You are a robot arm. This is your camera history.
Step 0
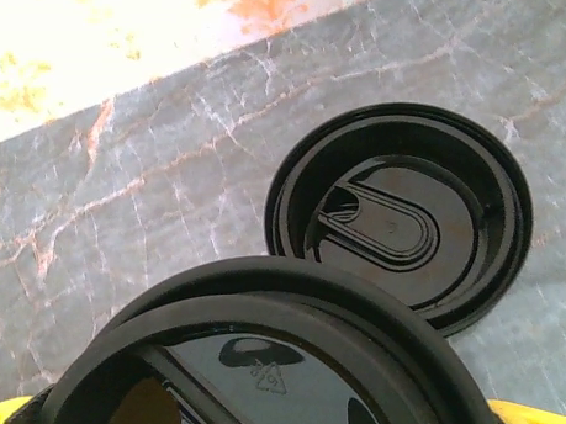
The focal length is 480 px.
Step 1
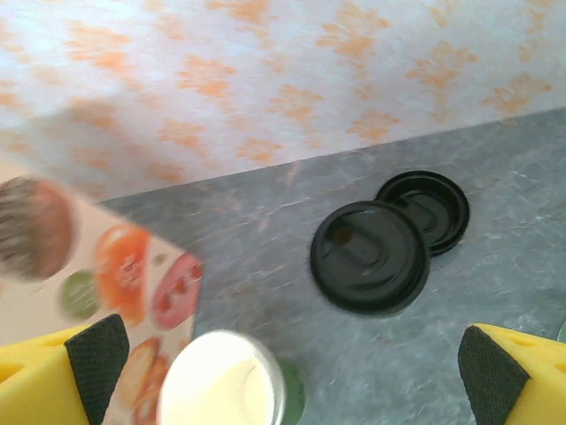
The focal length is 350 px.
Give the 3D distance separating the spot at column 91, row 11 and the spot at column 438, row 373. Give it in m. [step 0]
Somewhere around 0.216 m.
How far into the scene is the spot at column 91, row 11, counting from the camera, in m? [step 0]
The depth is 0.219 m.
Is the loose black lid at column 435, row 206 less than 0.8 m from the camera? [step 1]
Yes.
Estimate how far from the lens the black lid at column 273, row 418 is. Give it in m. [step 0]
Estimated at 0.073 m.
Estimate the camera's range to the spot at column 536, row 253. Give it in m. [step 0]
The camera is 0.182 m from the spot at column 536, row 253.
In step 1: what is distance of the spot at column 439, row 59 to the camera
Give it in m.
The camera is 0.314 m from the spot at column 439, row 59.
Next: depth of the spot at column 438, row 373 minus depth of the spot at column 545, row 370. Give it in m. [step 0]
My estimate is -0.093 m.
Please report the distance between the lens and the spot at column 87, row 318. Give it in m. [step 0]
That's 0.230 m.
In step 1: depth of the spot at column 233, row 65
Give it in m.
Roughly 0.321 m.
